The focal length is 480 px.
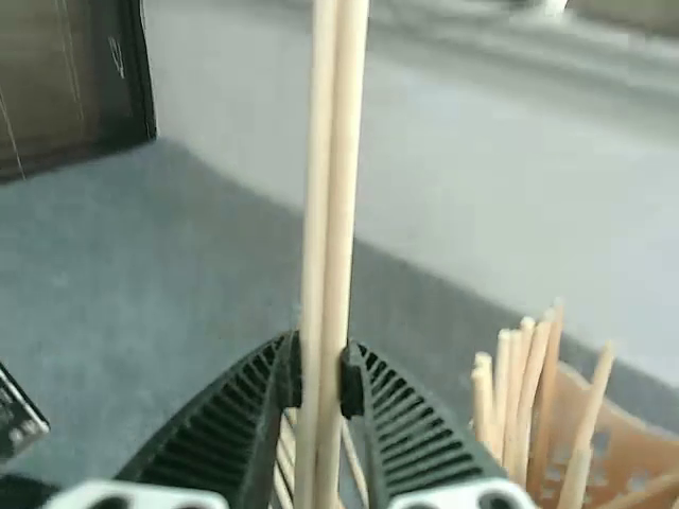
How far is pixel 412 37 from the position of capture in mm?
450

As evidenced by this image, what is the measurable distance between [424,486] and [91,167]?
0.71 meters

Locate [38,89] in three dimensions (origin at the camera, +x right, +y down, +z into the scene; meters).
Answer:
(-0.425, -0.225, 0.648)

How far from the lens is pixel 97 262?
0.50 m

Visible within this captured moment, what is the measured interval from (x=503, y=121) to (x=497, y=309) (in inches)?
7.76

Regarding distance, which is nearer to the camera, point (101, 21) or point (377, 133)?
point (377, 133)

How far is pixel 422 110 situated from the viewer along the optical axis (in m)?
0.48

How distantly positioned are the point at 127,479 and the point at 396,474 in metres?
0.04

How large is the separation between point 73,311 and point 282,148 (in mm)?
302

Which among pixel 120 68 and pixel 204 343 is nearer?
pixel 204 343

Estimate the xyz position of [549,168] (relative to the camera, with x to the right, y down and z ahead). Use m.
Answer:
(0.176, -0.078, 0.429)

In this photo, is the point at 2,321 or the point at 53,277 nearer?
the point at 2,321

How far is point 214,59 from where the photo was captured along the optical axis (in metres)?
0.61

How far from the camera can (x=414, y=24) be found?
0.41 metres

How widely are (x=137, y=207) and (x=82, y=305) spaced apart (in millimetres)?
188

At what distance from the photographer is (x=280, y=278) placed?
0.51 m

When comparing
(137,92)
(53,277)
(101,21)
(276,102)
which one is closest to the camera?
(53,277)

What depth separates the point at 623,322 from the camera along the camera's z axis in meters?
0.45

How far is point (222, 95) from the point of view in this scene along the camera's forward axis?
0.63 metres

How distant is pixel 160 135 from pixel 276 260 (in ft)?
1.18

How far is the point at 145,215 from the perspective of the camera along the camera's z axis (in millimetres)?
581

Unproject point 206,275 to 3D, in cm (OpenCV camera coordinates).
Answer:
(-15.3, 2.1, 50.2)

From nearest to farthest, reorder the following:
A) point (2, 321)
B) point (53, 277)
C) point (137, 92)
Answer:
point (2, 321) → point (53, 277) → point (137, 92)
